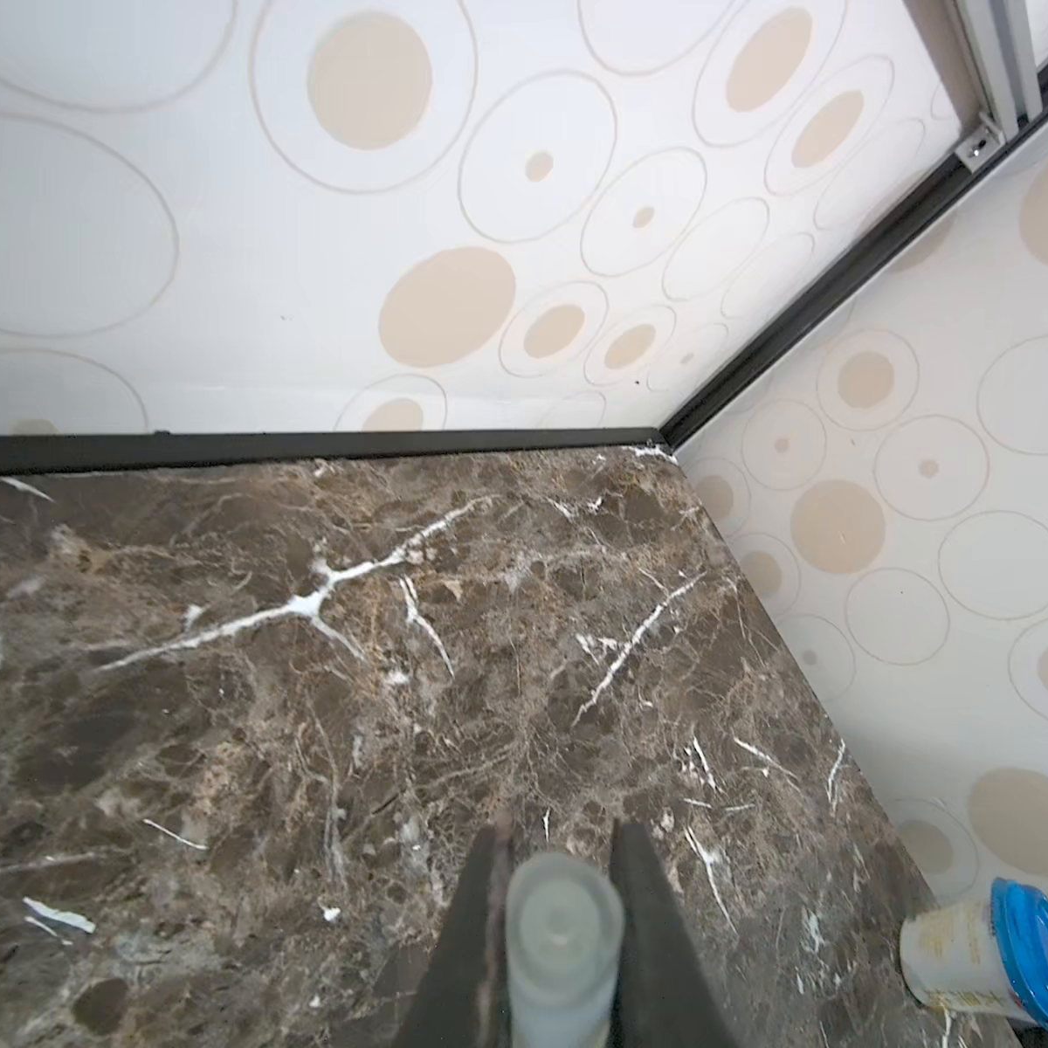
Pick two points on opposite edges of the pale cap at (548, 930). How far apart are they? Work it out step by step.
Actual span: about 1.4 cm
Edges: (506, 930), (622, 930)
Apparent span = 622 - 506 = 116 px
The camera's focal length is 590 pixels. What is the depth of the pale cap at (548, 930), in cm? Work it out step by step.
Distance from the camera = focal length * actual span / apparent span = 590 * 1.4 / 116 = 7.1 cm
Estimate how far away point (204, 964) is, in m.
0.241
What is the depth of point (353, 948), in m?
0.275
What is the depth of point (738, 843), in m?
0.462
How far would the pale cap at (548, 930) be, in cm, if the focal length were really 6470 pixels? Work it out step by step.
Distance from the camera = focal length * actual span / apparent span = 6470 * 1.4 / 116 = 78.1 cm
